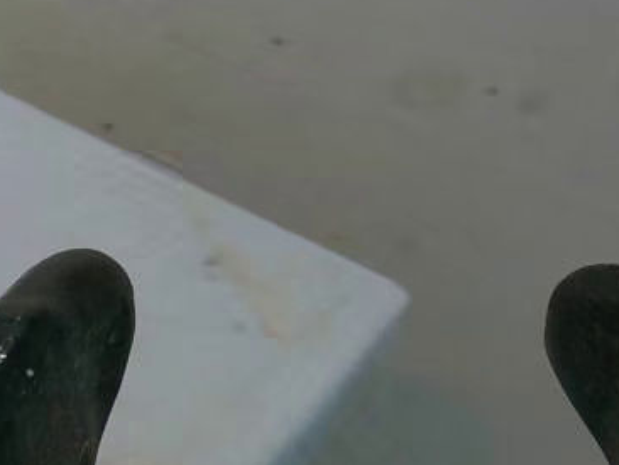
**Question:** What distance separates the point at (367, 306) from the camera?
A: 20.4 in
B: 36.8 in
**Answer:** A

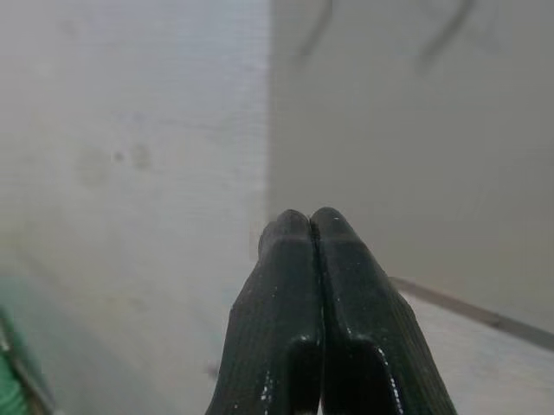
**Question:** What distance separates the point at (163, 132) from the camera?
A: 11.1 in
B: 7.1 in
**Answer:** A

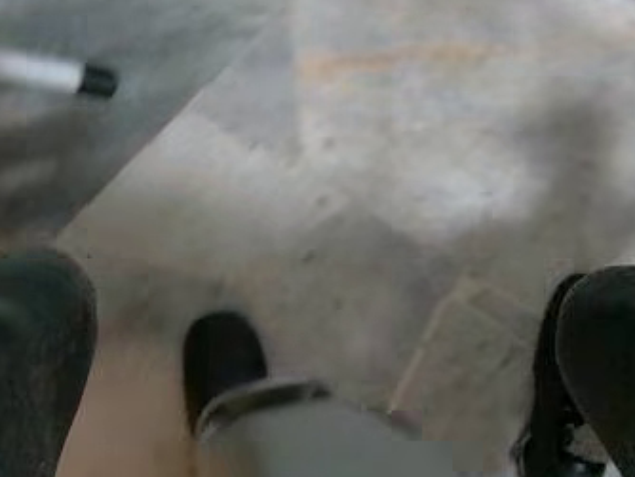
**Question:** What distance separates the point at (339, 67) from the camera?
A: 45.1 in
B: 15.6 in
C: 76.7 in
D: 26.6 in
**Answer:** D

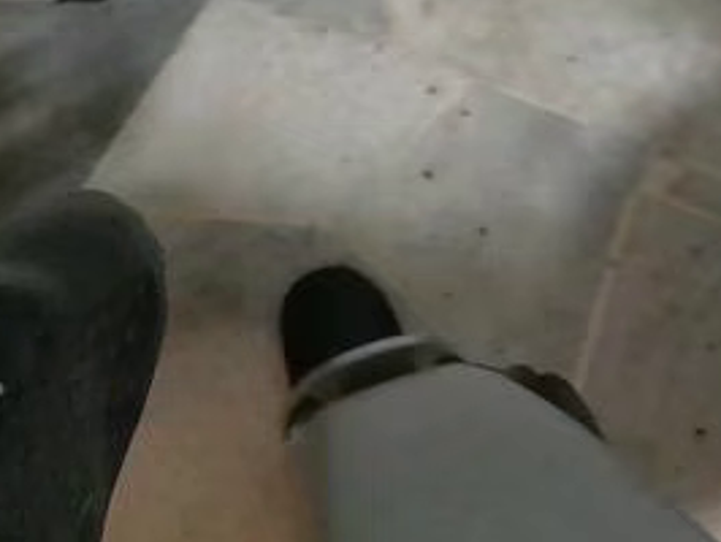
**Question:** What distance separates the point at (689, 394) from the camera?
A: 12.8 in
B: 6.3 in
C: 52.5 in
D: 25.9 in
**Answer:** D

